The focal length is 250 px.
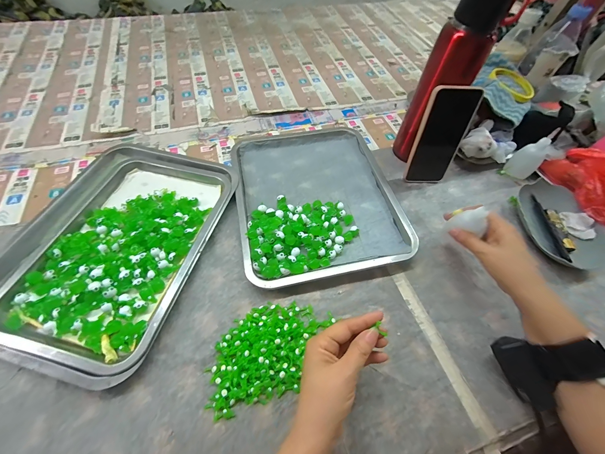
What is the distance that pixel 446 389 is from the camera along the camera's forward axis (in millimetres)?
301

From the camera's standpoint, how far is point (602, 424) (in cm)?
25.6

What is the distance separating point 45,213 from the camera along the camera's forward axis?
0.393 metres

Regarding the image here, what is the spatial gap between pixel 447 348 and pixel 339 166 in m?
0.337

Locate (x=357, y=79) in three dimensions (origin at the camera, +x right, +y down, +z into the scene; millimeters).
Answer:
(145, -390, 673)

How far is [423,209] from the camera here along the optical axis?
44.5cm

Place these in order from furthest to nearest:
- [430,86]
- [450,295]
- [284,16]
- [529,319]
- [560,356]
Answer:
[284,16] > [430,86] > [450,295] > [529,319] > [560,356]

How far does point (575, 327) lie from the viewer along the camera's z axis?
0.274 meters

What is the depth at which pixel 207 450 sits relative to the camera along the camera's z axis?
26.3 cm

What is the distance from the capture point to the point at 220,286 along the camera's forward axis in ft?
1.180

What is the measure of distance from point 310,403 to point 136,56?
34.29 inches

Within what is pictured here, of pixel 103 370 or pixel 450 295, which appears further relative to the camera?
pixel 450 295

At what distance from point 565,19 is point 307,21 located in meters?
0.661

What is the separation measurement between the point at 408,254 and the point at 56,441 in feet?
1.498

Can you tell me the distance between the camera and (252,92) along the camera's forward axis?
0.617 metres

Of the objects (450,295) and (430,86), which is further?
(430,86)

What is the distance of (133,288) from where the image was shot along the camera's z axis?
33.9cm

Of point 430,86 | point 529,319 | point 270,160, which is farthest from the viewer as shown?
point 270,160

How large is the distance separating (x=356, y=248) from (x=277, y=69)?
1.794 ft

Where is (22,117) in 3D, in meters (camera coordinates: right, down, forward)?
(-0.579, -0.227, 0.527)

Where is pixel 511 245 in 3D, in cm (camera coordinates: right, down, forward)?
(24.8, 2.2, 30.2)

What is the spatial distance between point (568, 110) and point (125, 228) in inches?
32.03

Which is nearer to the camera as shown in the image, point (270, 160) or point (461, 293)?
point (461, 293)
